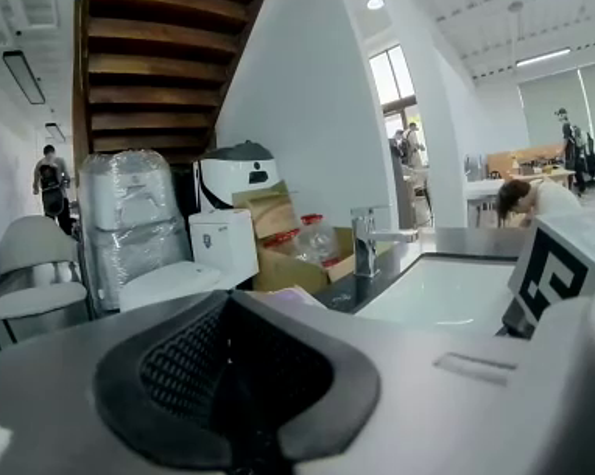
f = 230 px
Give me the range from the camera to the surface at (360, 133). 1.28 m.
depth of the surface at (162, 259) 1.24 m.
Depth to the surface at (390, 17), please. 1.53 m.
Distance of the surface at (167, 125) from camera < 3 m? Reply YES or NO. YES.
